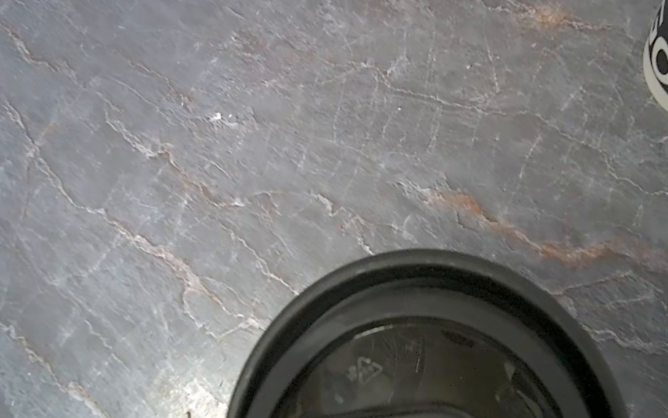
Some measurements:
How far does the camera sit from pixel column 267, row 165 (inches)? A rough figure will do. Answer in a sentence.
It's about 10 inches away.

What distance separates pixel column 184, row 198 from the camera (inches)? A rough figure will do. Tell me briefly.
About 10 inches from the camera.

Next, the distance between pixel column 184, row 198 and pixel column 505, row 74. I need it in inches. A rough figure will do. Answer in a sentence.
It's about 7 inches.

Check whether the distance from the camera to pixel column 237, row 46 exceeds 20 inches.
no

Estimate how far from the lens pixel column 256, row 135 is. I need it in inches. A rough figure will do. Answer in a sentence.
It's about 10 inches away.

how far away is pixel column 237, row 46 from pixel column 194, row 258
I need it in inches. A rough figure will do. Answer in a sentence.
The distance is about 4 inches.

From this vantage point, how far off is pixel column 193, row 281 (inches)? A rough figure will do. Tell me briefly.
Estimated at 10 inches.

